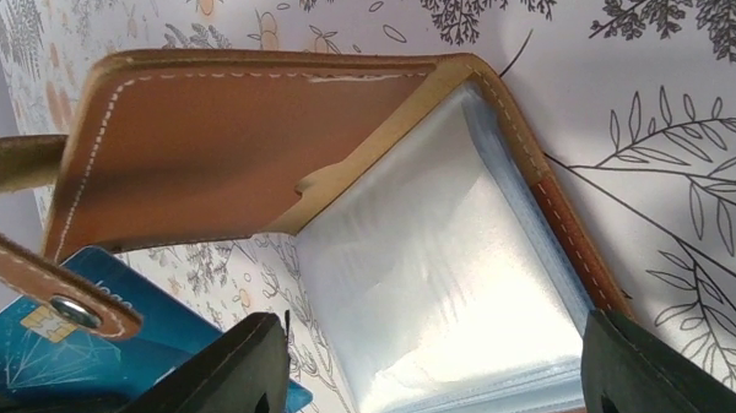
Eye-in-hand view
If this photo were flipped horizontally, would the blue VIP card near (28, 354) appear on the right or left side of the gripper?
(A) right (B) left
A
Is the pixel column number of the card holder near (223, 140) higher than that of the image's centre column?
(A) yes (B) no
B
